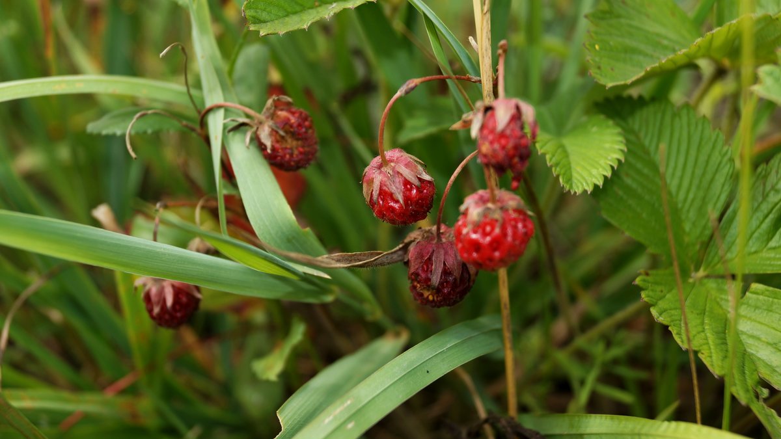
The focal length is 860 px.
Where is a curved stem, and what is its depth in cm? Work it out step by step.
Location: (678, 282)
Endpoints: (659, 146), (701, 423)
Size in the image = sqrt((701 - 659)^2 + (423 - 146)^2) = 280 px
Physical size: about 4.8 cm
Depth = focal length * physical size / size in the image = 860 * 4.8 / 280 = 14.7 cm
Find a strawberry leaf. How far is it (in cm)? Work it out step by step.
Location: (683, 175)
Endpoints: (656, 102), (686, 265)
Size in the image = sqrt((686 - 656)^2 + (265 - 102)^2) = 166 px
Physical size: about 3.2 cm
Depth = focal length * physical size / size in the image = 860 * 3.2 / 166 = 16.6 cm
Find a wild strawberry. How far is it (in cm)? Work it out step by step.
Location: (505, 136)
Endpoints: (502, 97), (513, 189)
Size in the image = sqrt((513 - 502)^2 + (189 - 97)^2) = 93 px
Physical size: about 1.4 cm
Depth = focal length * physical size / size in the image = 860 * 1.4 / 93 = 12.9 cm
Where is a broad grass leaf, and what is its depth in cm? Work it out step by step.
Location: (617, 427)
Endpoints: (519, 419), (742, 436)
Size in the image = sqrt((742 - 519)^2 + (436 - 419)^2) = 224 px
Physical size: about 3.8 cm
Depth = focal length * physical size / size in the image = 860 * 3.8 / 224 = 14.6 cm
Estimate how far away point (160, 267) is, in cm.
14.6
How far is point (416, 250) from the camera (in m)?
0.150
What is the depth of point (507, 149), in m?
0.126
